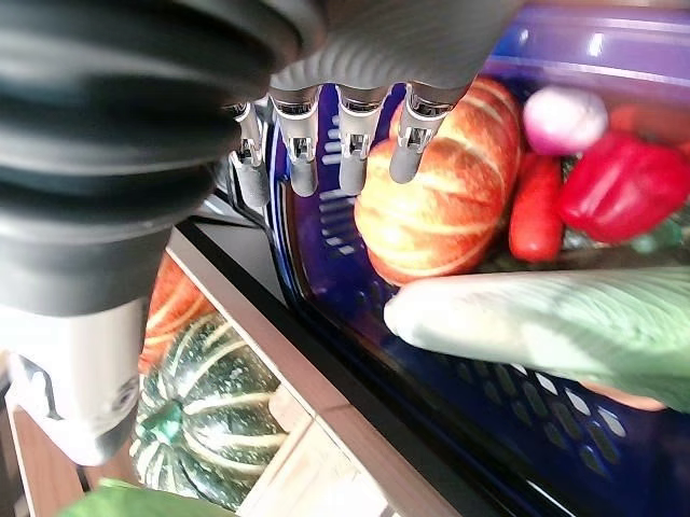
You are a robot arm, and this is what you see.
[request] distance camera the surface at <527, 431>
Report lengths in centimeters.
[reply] Around 28.7 centimeters.
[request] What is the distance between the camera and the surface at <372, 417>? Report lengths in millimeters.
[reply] Maybe 301 millimeters.
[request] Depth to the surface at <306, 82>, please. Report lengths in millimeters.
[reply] It's about 93 millimeters away.
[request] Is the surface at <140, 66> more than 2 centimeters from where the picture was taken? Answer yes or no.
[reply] yes
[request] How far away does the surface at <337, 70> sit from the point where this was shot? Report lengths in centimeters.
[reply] Roughly 8.4 centimeters.
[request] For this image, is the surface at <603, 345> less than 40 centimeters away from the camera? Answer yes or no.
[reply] yes
